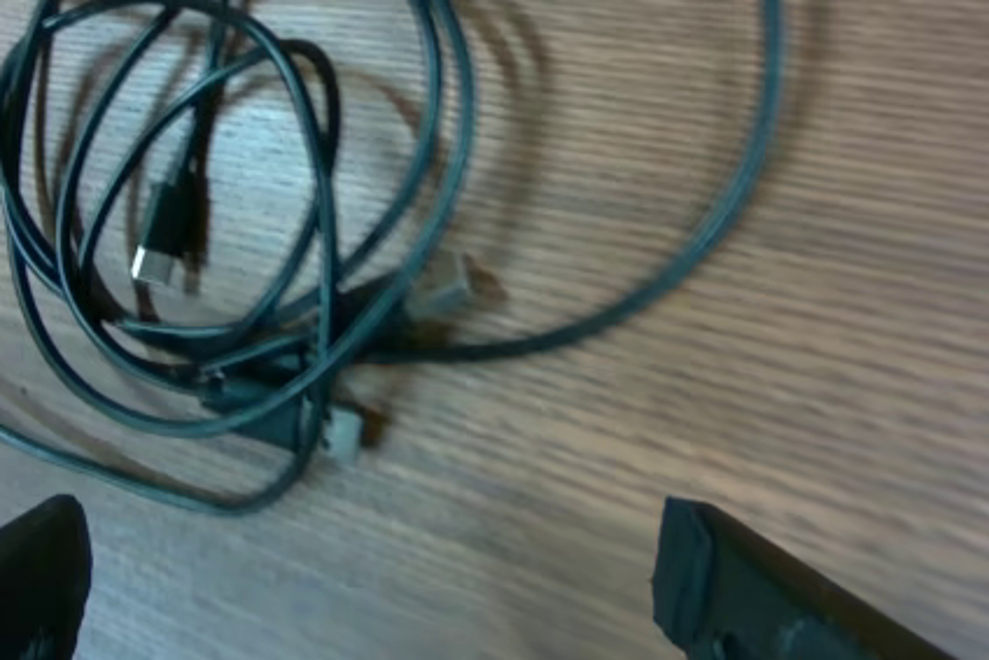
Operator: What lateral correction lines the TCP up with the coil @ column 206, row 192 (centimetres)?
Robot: 4.2 centimetres to the left
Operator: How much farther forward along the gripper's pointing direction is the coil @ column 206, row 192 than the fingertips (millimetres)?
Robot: 96 millimetres
